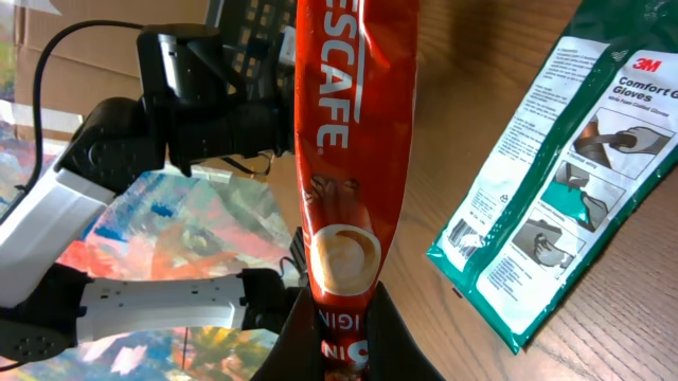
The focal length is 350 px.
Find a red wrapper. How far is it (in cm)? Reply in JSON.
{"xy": [356, 33], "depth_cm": 7.5}
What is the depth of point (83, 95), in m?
0.923
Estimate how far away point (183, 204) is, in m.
1.393
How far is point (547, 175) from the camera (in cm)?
29.9
